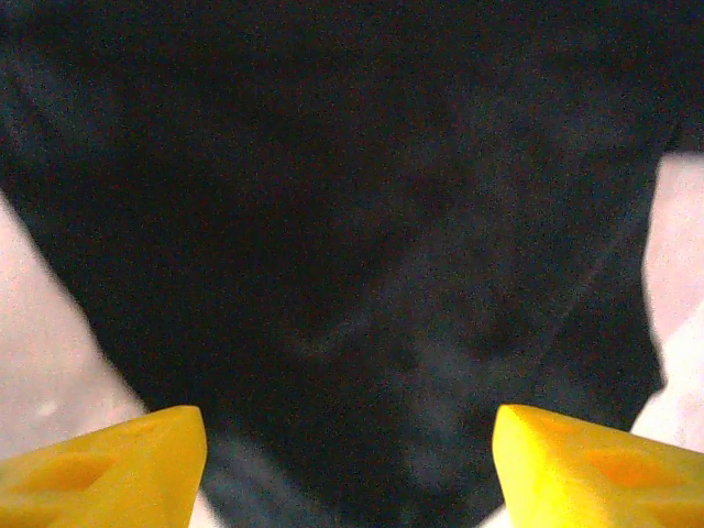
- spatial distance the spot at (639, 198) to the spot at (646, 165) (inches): 0.6
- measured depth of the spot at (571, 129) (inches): 6.5
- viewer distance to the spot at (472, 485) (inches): 6.7
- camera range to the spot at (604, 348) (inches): 7.3
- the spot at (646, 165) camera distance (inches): 7.1
